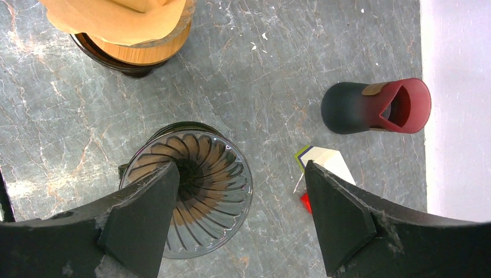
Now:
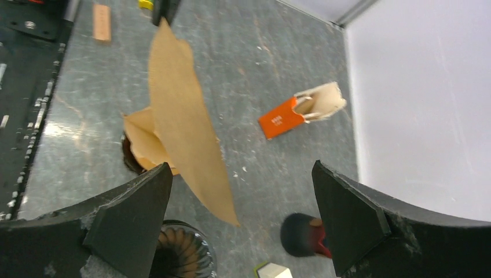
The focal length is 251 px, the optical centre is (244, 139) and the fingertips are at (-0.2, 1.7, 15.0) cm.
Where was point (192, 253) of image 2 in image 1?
[216, 160]
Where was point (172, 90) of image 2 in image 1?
out of view
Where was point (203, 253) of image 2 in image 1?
[229, 158]
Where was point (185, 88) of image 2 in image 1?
out of view
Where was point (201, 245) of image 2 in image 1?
[224, 150]
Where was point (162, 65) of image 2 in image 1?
out of view
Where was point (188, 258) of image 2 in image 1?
[213, 166]
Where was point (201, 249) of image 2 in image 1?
[226, 154]
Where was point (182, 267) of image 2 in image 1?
[208, 177]
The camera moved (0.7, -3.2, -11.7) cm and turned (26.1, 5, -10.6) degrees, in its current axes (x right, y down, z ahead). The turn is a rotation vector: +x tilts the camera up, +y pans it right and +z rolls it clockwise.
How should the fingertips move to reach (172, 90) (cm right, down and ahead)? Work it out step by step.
Same point in image 1: out of view, so can't triangulate
Depth by eye ≈ 15.6 cm
Right of the camera = (x − centre x) × depth / focal length = (172 − 244) × 15.6 / 251 = -4.5 cm
Down from the camera = (y − centre y) × depth / focal length = (90 − 139) × 15.6 / 251 = -3.0 cm
Offset = (right, down, depth) − fingertips = (-4.5, -3.0, 15.6) − (-0.2, 1.7, 15.0) = (-4.3, -4.7, 0.6) cm
Between the fingers? no
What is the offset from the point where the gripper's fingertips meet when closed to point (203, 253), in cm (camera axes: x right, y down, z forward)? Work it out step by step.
Same point in image 1: (229, 158)
Lens distortion: small
Without the rotation = (229, 158) rotated by (-26.1, -5, 10.6) degrees = (187, 280)
Disparity in y = 280 − 253 = 27 px
Pixels from centre = 280 − 139 = 141 px
Depth = (focal length × move down − pixels from centre × move ahead) / disparity = (251 × (-3.2) − 141 × (-11.7)) / 27 = (-803.2 − (-1649.7)) / 27 = 846.5 / 27 = 31.4 cm
Right of the camera = (x − centre x) × depth / focal length = (203 − 244) × 31.4 / 251 = -5.1 cm
Down from the camera = (y − centre y) × depth / focal length = (253 − 139) × 31.4 / 251 = 14.3 cm
Offset = (right, down, depth) − fingertips = (-5.1, 14.3, 31.4) − (-0.2, 1.7, 15.0) = (-4.9, 12.6, 16.4) cm
Between the fingers? no
